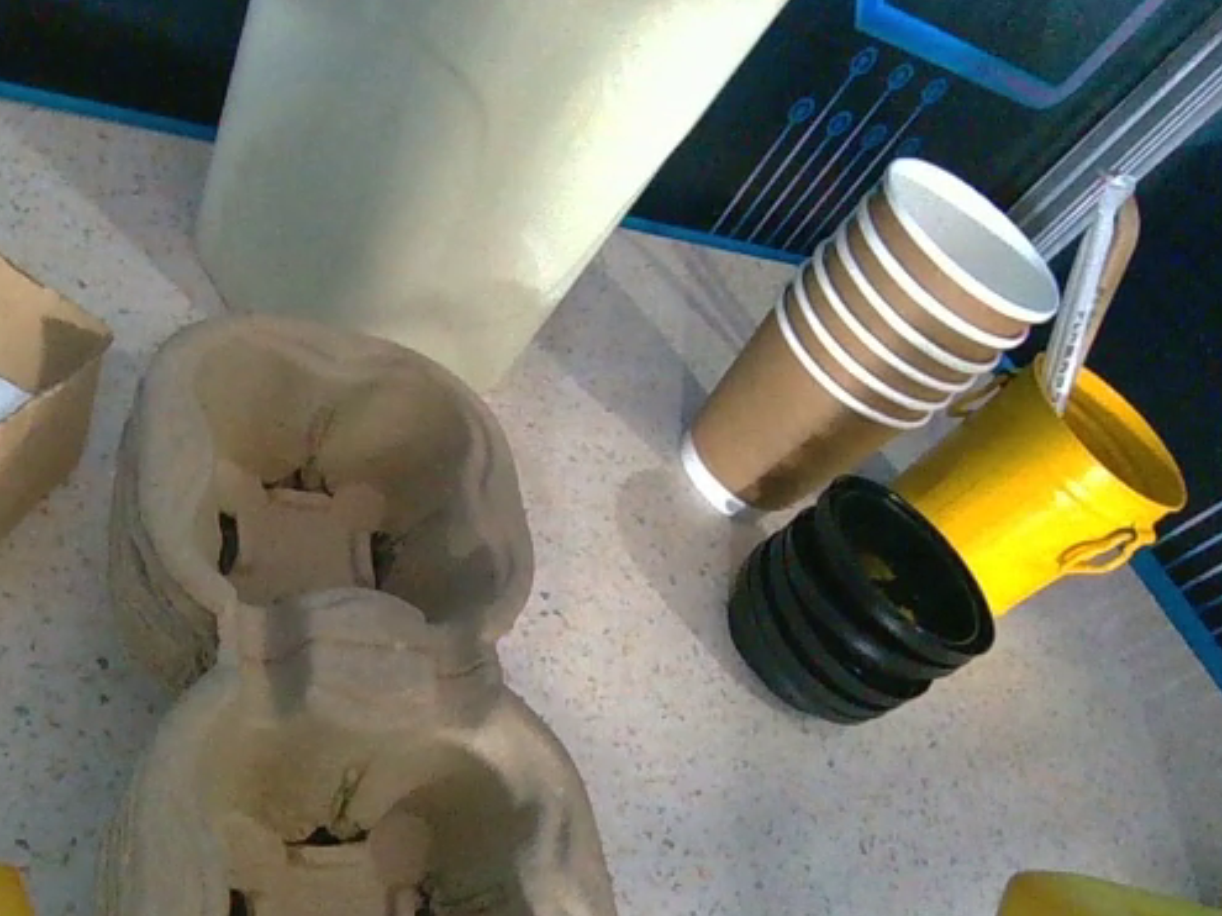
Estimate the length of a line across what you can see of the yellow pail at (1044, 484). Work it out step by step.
Physical size ≈ 10.1 cm
Endpoints: (983, 407), (1112, 569)
Apparent size = √((1112 - 983)² + (569 - 407)²) = 207 px
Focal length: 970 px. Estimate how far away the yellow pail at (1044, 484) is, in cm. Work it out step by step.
Distance from the camera = focal length × physical size / apparent size = 970 × 10.1 / 207 = 47.3 cm
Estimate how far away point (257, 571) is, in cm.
27.2
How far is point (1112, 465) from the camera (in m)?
0.493
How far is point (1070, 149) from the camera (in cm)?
71.2
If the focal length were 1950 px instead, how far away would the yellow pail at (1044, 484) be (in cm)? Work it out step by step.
Distance from the camera = focal length × physical size / apparent size = 1950 × 10.1 / 207 = 95.1 cm
